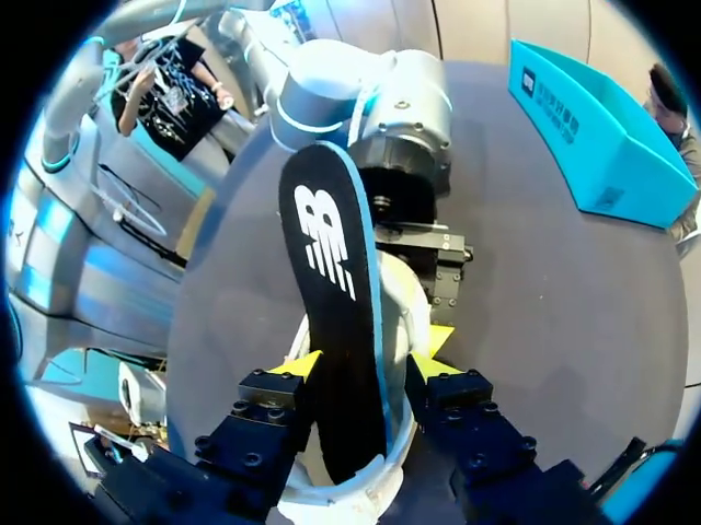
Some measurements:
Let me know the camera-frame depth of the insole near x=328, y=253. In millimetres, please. 114 mm
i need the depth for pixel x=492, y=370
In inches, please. 7.0 in
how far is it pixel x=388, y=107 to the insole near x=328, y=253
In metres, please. 0.172 m
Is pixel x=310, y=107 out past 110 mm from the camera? yes
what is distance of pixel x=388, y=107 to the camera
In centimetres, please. 18.6 cm
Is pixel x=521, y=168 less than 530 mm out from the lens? yes
